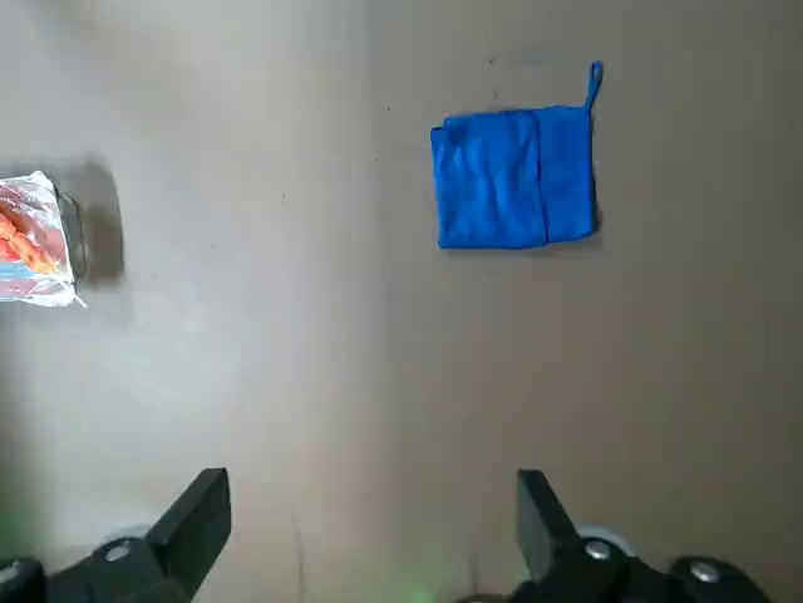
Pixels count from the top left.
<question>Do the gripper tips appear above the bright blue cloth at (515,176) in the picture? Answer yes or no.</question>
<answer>No.</answer>
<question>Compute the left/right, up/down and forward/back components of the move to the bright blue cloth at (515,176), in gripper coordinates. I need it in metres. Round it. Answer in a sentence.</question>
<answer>In the end effector's own frame, reaching the bright blue cloth at (515,176) takes a move of 0.13m right, 0.15m up and 0.40m forward.</answer>
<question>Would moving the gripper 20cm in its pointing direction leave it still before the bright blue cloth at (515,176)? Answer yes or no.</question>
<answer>Yes.</answer>
